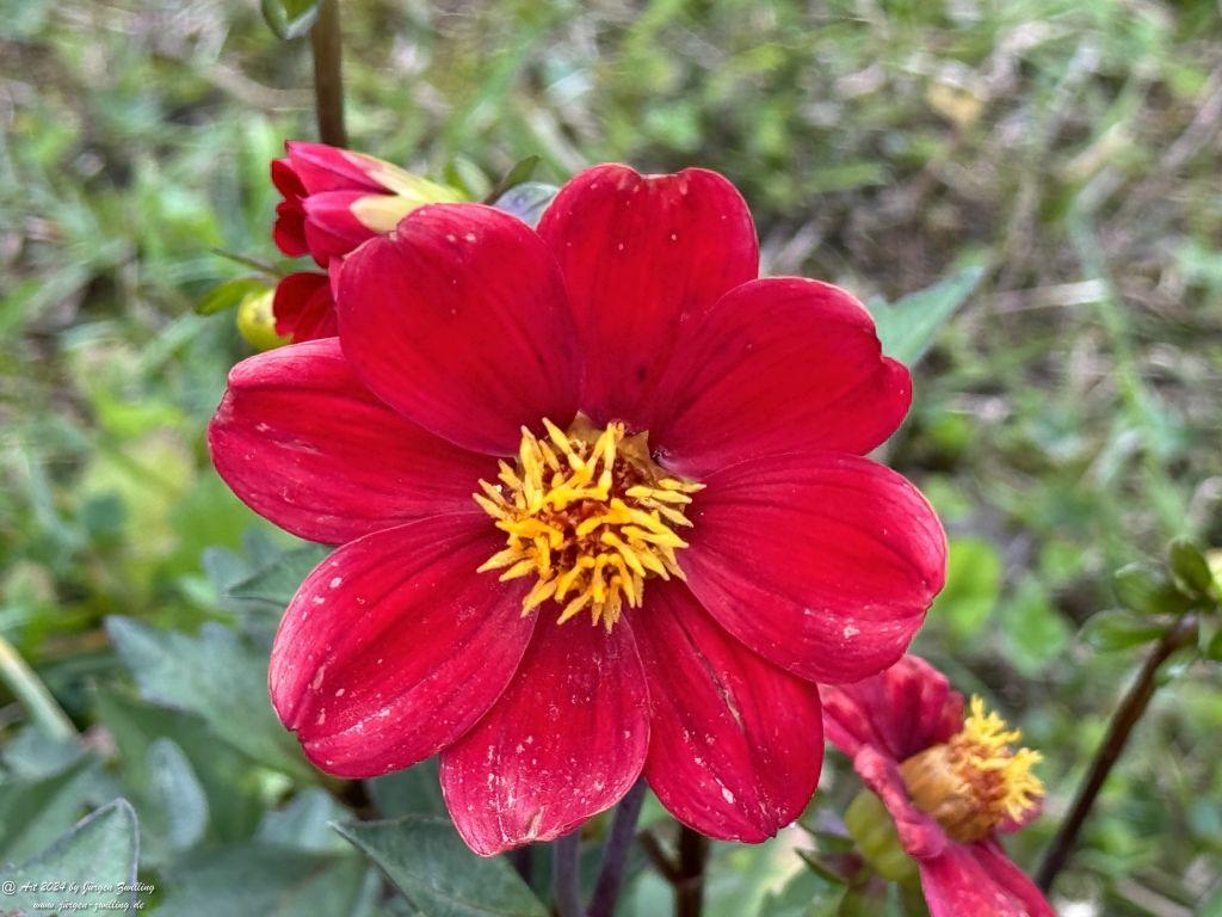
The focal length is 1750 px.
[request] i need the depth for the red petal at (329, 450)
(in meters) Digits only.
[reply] 0.179
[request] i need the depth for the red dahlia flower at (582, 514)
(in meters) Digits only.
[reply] 0.187
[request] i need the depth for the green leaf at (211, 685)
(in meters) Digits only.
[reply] 0.242
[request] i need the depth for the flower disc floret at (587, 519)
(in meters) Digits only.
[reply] 0.186
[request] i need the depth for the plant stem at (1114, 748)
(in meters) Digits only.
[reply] 0.217
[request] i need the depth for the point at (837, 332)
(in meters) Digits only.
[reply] 0.175
